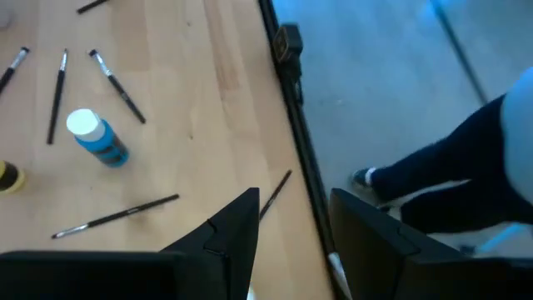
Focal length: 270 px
**Question:** After rotating the image 180 degrees, would the blue bottle at <96, 137> be shown lower than the brush at <117, 215>?
[A] no
[B] yes
**Answer:** [B]

**Question:** Which word, left or right, makes 'the blue bottle at <96, 137> is not to the ___ of the gripper' false from the camera's view?
[A] left
[B] right
**Answer:** [A]

